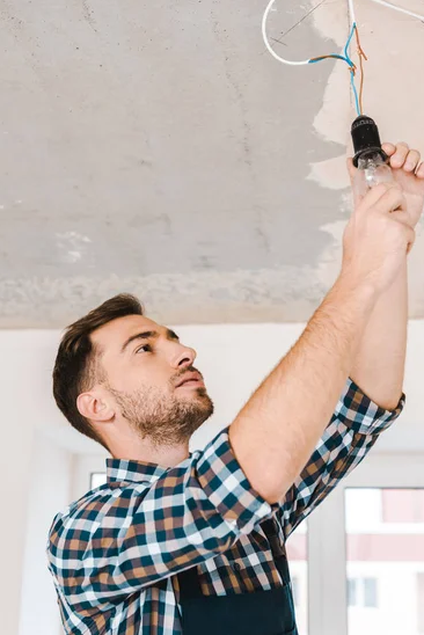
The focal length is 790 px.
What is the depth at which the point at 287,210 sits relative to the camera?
191 cm

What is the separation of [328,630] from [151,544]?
1.81 meters

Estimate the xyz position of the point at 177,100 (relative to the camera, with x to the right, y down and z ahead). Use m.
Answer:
(-0.07, -0.42, 1.53)

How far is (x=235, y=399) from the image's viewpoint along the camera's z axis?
97.9 inches

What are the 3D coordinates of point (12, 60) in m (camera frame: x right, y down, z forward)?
(-0.36, -0.46, 1.42)

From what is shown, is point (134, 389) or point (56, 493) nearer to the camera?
point (134, 389)

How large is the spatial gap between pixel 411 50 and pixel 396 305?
1.61 ft

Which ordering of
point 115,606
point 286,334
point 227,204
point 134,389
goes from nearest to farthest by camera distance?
point 115,606, point 134,389, point 227,204, point 286,334

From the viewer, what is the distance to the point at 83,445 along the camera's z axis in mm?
2752

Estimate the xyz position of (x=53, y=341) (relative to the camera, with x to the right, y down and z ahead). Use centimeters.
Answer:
(-53, 8, 263)

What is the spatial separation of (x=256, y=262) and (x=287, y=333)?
424mm

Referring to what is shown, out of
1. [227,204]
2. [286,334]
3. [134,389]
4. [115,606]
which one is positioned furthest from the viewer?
[286,334]

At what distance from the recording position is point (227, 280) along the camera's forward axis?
2.31m

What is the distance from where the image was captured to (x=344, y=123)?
5.21ft

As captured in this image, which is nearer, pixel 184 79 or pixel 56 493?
pixel 184 79

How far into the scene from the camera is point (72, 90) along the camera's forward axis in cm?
150

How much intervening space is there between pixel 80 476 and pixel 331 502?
903 millimetres

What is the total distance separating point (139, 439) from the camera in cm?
140

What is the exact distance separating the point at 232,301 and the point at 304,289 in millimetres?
234

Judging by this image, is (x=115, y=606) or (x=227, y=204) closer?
(x=115, y=606)

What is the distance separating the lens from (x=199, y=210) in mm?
1925

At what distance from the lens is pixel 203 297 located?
7.94 ft

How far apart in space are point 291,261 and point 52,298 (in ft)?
2.49
